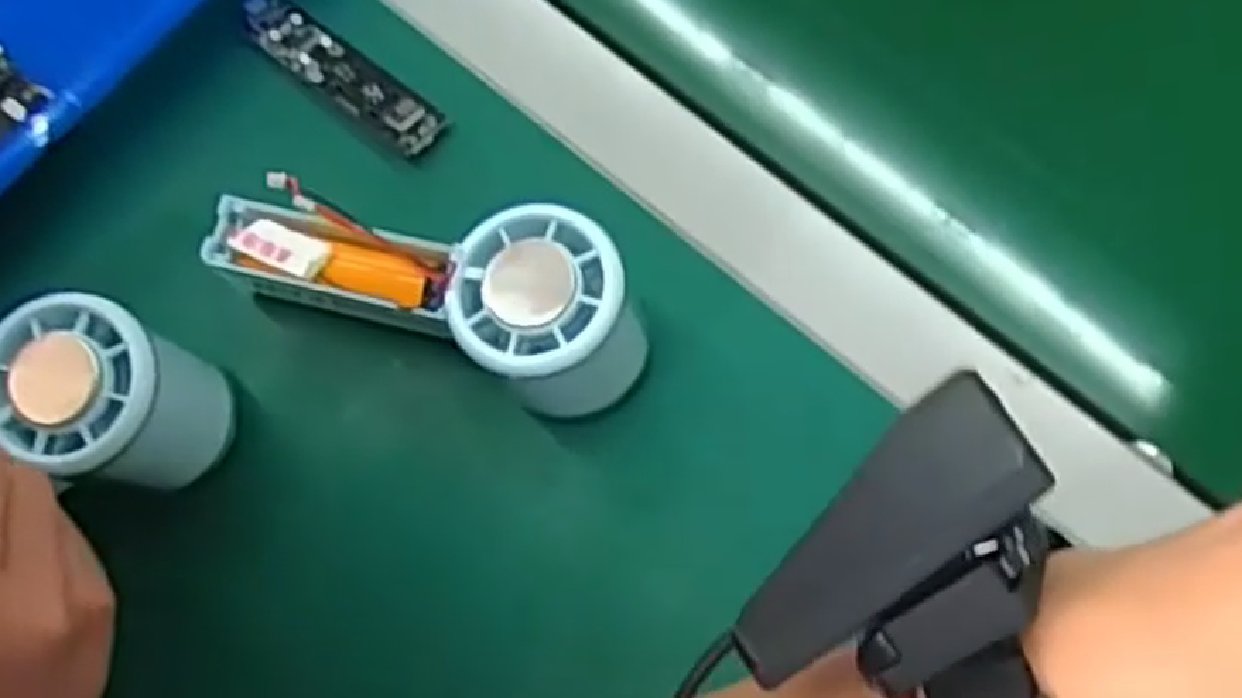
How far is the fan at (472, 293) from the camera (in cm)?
39.1
